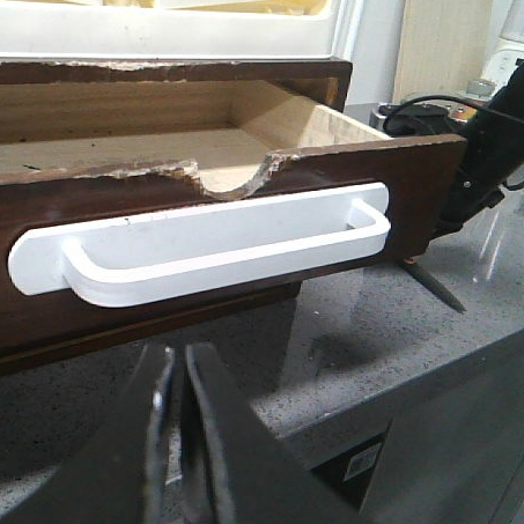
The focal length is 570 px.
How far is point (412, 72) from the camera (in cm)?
131.0
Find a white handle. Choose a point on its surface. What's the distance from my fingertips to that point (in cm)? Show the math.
Where the fingertips would meet: pixel (180, 385), depth ≈ 11.6 cm
White handle: pixel (118, 263), depth ≈ 24.2 cm
Ahead = object depth - fingertip depth = 24.2 - 11.6 = 12.6 cm
Right of the fingertips ≈ -2.7 cm
Down from the fingertips ≈ -1.6 cm
Total distance = sqrt(ahead^2 + right^2 + down^2) = sqrt(12.6^2 + (-2.7)^2 + (-1.6)^2) = 13.0 cm
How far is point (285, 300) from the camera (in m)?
0.517
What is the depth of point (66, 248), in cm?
23.2
